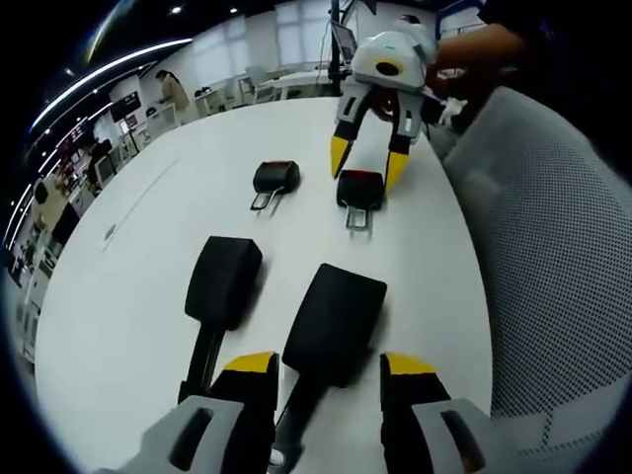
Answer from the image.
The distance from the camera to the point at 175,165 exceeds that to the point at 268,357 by 26.0 cm.
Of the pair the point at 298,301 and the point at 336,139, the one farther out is the point at 336,139.
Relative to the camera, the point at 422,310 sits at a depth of 15.6 cm.
